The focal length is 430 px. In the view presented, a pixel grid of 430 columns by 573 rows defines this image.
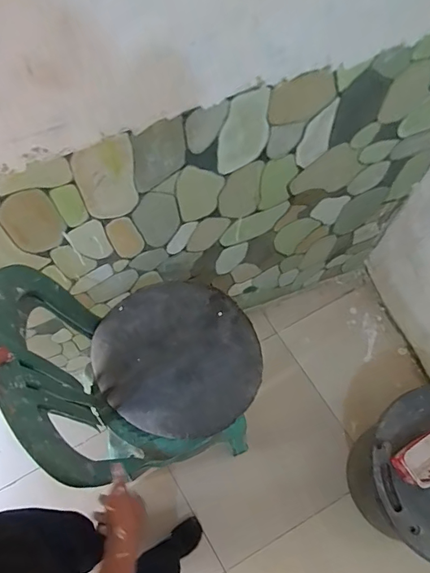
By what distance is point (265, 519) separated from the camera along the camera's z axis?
1353 mm

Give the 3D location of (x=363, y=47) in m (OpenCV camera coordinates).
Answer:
(0.256, -0.411, 0.878)

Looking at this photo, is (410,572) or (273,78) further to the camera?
(410,572)

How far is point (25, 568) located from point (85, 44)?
2.261 ft

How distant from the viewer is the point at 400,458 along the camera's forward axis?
43.11 inches

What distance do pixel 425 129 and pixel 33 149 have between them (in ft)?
3.092

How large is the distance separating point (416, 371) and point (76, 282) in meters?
1.265

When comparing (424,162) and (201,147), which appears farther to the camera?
(424,162)

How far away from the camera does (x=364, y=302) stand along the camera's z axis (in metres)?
1.780

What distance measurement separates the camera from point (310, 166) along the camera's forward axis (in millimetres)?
1126

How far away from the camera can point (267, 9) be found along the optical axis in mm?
721

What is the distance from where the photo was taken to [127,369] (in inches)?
38.43

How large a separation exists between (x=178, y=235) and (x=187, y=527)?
89.8 centimetres

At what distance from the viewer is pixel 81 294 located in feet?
3.691

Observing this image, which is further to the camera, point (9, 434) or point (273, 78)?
point (9, 434)

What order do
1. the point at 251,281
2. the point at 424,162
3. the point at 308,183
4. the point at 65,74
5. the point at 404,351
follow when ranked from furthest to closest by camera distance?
the point at 404,351, the point at 251,281, the point at 424,162, the point at 308,183, the point at 65,74

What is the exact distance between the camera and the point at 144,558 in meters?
1.205

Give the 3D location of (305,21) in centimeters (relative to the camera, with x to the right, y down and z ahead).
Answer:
(13.7, -40.4, 77.5)

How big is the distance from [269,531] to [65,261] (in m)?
1.067

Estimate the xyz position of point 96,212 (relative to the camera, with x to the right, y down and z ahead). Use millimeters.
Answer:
(-249, -146, 917)

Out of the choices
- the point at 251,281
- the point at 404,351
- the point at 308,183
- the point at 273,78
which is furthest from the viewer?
the point at 404,351

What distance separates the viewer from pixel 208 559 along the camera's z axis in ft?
4.241

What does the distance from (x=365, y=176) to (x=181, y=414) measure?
0.804 m
